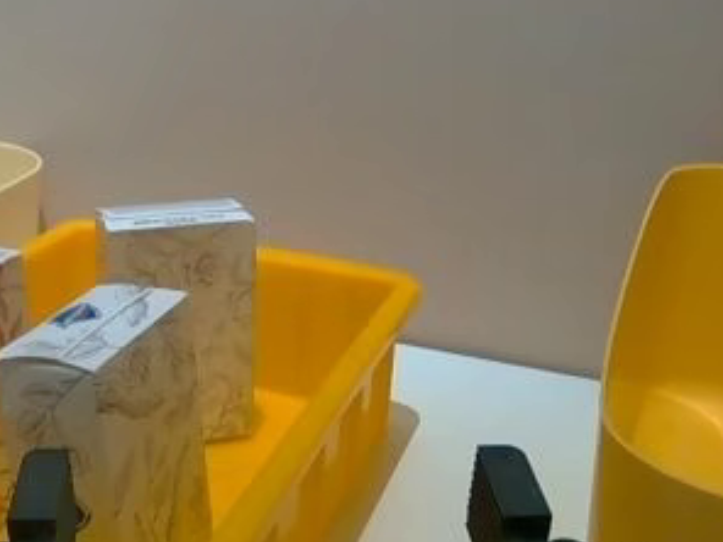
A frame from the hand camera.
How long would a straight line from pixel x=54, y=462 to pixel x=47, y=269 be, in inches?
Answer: 11.6
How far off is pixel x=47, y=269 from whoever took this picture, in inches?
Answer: 17.2
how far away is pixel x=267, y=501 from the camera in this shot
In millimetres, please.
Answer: 262
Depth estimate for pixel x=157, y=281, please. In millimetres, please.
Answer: 377
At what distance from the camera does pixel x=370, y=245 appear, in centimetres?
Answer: 52.5
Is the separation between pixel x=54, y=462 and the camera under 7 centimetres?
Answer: nope
